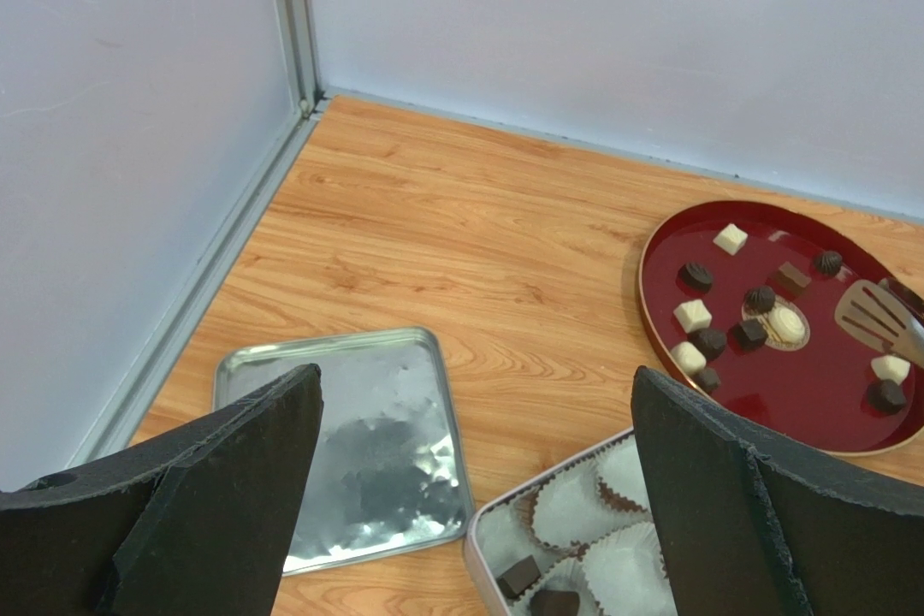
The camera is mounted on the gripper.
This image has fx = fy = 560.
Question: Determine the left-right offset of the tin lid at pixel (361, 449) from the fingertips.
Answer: Left by 9.3 cm.

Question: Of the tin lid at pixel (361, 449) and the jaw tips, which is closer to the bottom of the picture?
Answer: The tin lid at pixel (361, 449).

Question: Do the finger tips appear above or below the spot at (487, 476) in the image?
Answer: Above.

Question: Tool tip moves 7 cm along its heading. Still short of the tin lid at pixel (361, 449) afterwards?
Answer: Yes.

